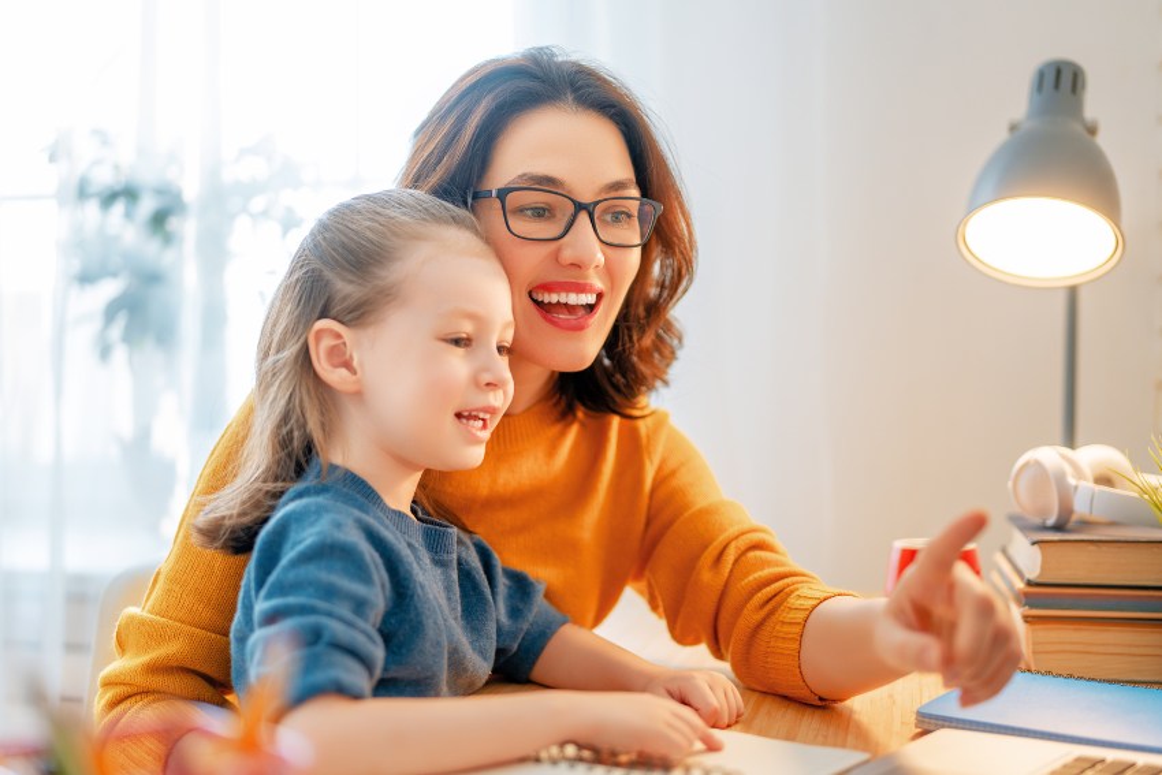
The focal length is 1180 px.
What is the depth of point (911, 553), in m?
1.42
